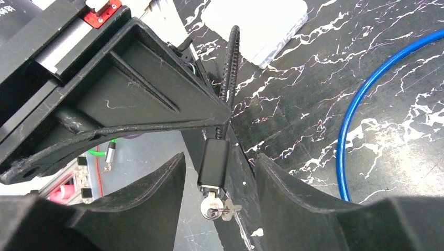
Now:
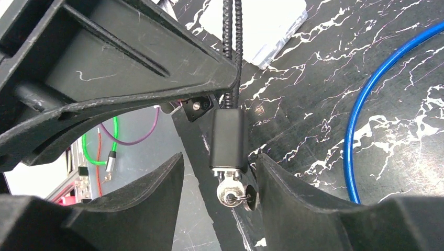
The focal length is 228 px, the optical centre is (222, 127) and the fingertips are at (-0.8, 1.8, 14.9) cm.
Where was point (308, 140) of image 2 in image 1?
[303, 139]
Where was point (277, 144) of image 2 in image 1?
[275, 142]
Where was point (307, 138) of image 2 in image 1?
[303, 137]
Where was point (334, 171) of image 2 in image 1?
[327, 169]
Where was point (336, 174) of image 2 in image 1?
[329, 171]
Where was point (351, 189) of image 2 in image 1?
[341, 186]
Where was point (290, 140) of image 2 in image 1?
[287, 139]
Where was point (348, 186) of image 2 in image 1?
[339, 184]
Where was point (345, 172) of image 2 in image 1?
[337, 171]
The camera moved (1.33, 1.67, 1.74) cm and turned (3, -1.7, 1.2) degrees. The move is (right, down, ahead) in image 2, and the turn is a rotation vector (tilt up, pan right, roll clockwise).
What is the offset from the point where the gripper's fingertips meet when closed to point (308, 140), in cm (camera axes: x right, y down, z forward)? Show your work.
Match in image 1: (303, 139)
Lens distortion: small
Without the rotation = (303, 139) rotated by (-3, 1.7, -1.2) degrees = (311, 149)
Parallax in y = 149 - 140 = 9 px, too small to triangulate
Depth ≈ 36.8 cm
Right of the camera = (x - centre x) × depth / focal length = (308 - 222) × 36.8 / 228 = 13.9 cm
Down from the camera = (y - centre y) × depth / focal length = (140 - 127) × 36.8 / 228 = 2.1 cm
Offset = (right, down, depth) - fingertips = (13.9, 2.1, 36.8) - (-0.8, 1.8, 14.9) = (14.7, 0.3, 21.9) cm
Is that point where the fingertips would close? no
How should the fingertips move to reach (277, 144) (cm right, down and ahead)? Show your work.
Match in image 1: (275, 142)
Lens distortion: small
Without the rotation = (275, 142) rotated by (-3, 1.7, -1.2) degrees = (283, 153)
Parallax in y = 153 - 144 = 9 px, too small to triangulate
Depth ≈ 39.6 cm
Right of the camera = (x - centre x) × depth / focal length = (277 - 222) × 39.6 / 228 = 9.6 cm
Down from the camera = (y - centre y) × depth / focal length = (144 - 127) × 39.6 / 228 = 3.0 cm
Offset = (right, down, depth) - fingertips = (9.6, 3.0, 39.6) - (-0.8, 1.8, 14.9) = (10.4, 1.2, 24.7) cm
Is that point where the fingertips would close? no
